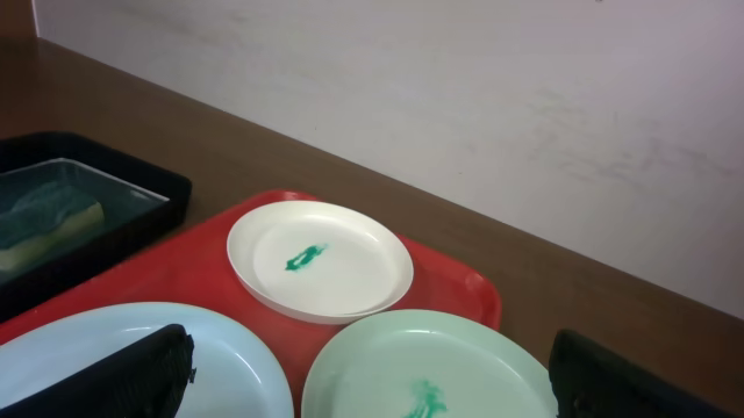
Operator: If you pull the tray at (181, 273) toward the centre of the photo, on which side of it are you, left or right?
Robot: right
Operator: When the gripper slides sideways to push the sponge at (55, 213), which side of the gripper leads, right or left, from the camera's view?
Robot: left
